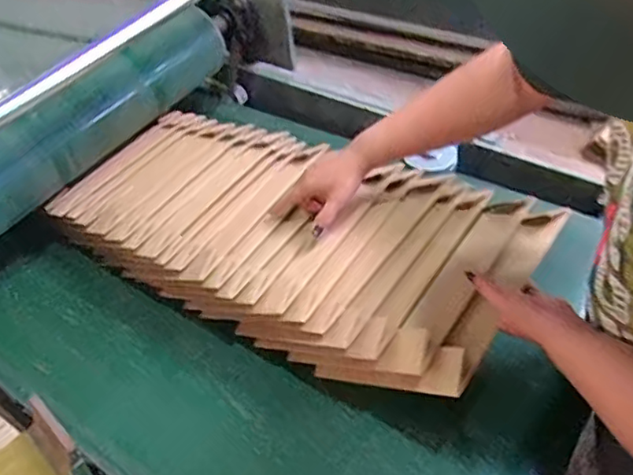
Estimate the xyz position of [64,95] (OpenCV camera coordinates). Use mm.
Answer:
(-403, -227, 958)

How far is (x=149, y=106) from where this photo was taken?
108.2 cm

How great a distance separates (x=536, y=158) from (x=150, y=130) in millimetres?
699

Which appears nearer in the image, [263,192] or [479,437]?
[479,437]

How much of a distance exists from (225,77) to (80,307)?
0.671m

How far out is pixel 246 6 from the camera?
1206 millimetres

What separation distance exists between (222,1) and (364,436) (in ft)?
2.964

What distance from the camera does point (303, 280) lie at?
0.752 meters

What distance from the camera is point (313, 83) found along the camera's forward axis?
127.2 cm

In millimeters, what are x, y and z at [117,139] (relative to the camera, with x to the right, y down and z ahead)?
(-347, -171, 1045)

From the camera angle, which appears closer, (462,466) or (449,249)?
(462,466)

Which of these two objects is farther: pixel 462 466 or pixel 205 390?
pixel 205 390

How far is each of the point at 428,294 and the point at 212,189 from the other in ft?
1.249

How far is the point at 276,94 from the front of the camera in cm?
132.3

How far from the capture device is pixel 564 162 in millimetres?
1013

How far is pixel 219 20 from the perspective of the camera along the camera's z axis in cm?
122.9

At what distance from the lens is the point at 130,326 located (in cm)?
89.3

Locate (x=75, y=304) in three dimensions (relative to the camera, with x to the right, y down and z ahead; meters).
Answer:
(-0.380, 0.106, 0.947)

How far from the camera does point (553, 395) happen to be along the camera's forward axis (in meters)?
0.748

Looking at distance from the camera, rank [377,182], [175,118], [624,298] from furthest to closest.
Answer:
[175,118] > [377,182] > [624,298]

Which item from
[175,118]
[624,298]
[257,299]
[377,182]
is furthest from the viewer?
[175,118]

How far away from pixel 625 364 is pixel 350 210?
372 millimetres

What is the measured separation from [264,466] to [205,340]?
0.209 metres
